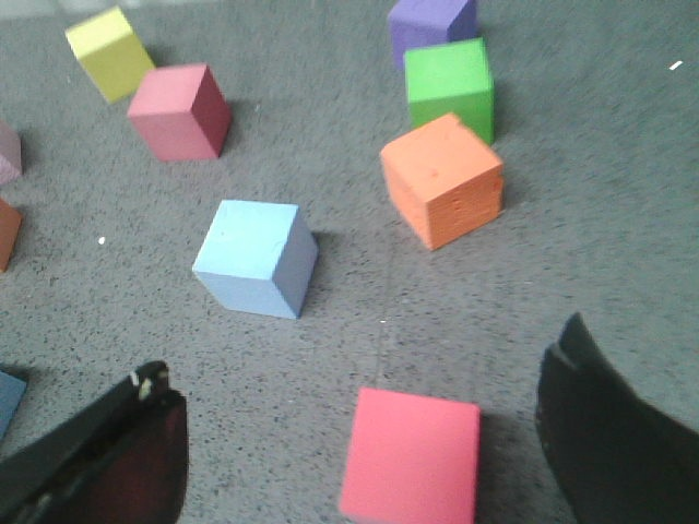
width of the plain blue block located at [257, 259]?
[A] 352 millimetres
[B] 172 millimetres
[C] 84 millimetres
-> [C] 84 millimetres
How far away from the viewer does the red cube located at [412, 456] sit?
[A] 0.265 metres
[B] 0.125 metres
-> [A] 0.265 metres
